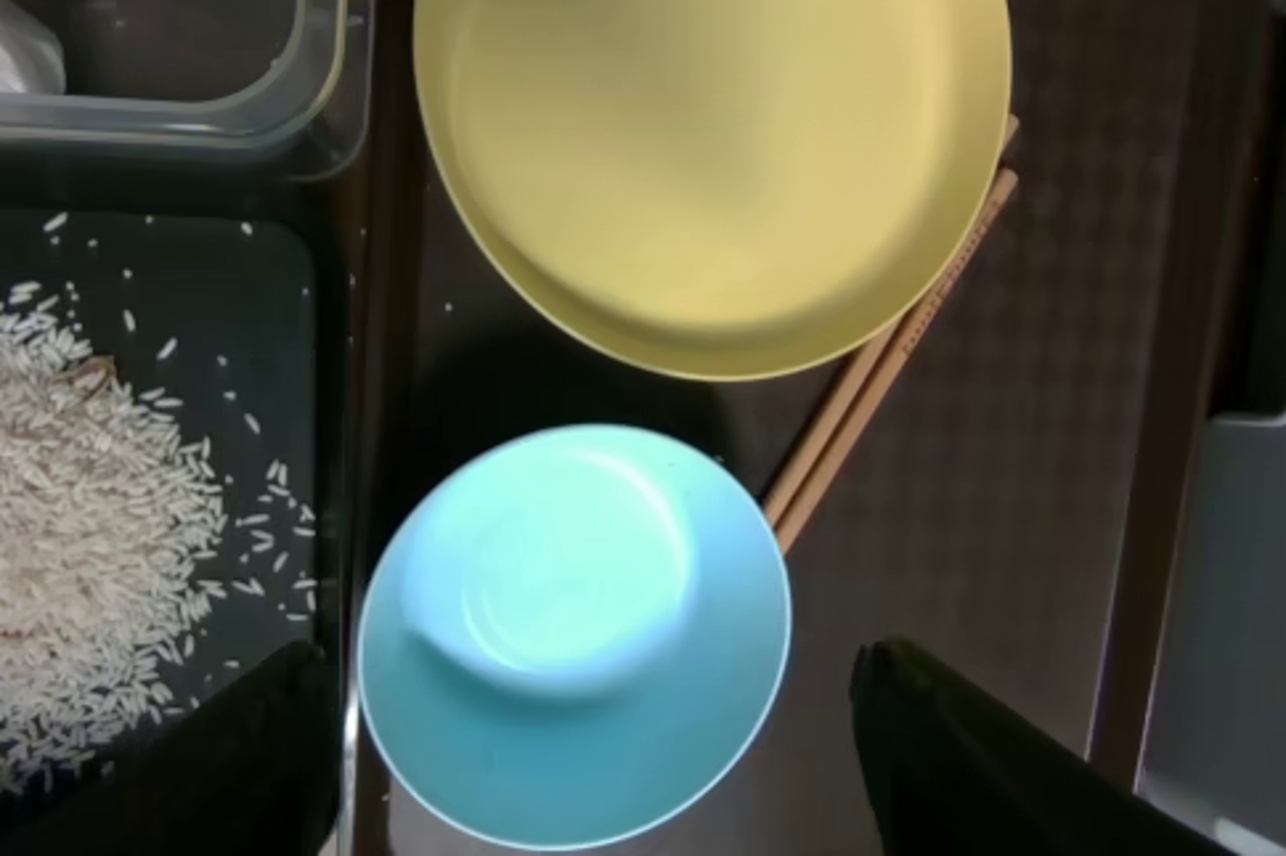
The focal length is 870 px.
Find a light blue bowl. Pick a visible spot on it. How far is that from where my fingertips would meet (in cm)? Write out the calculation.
Where the fingertips would meet: pixel (581, 686), depth ≈ 9.5 cm
Light blue bowl: pixel (574, 621), depth ≈ 27.6 cm
Forward = object depth - fingertip depth = 27.6 - 9.5 = 18.1 cm
Right of the fingertips ≈ -0.4 cm
Down from the fingertips ≈ 4.3 cm
Distance = sqrt(forward^2 + right^2 + down^2) = sqrt(18.1^2 + (-0.4)^2 + 4.3^2) = 18.6 cm
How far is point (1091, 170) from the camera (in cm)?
30.5
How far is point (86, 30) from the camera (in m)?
0.22
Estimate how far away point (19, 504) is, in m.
0.22
